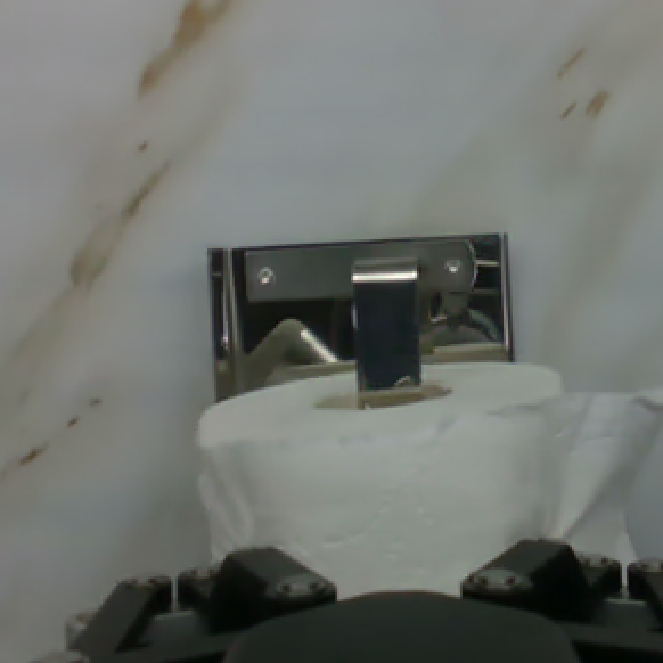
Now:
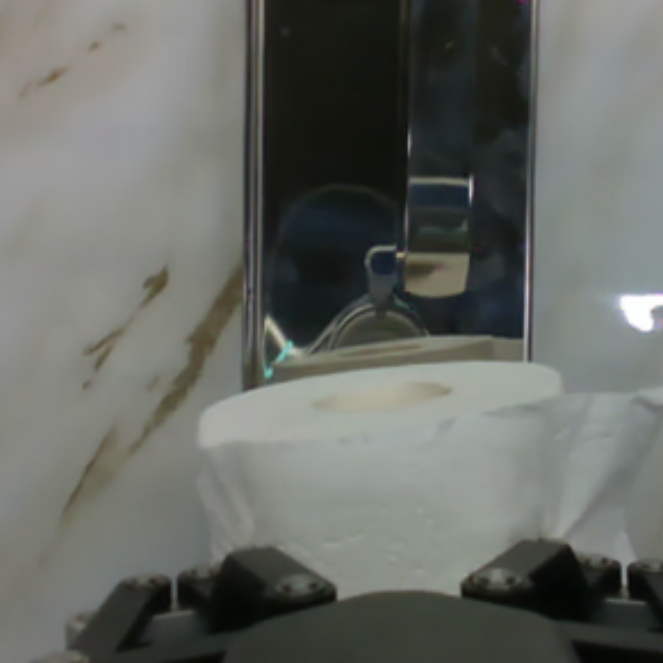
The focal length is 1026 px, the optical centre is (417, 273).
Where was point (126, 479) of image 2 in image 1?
out of view
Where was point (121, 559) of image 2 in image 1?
out of view
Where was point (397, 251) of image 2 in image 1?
hidden
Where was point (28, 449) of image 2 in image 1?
out of view
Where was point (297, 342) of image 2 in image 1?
out of view
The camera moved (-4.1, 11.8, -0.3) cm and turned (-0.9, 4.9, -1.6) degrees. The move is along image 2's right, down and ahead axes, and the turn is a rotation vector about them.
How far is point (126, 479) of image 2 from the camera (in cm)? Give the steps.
Same point in image 1: out of view, so can't triangulate
Depth ~ 34.4 cm
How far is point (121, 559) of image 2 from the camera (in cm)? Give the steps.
Same point in image 1: out of view, so can't triangulate
Depth ~ 34.4 cm
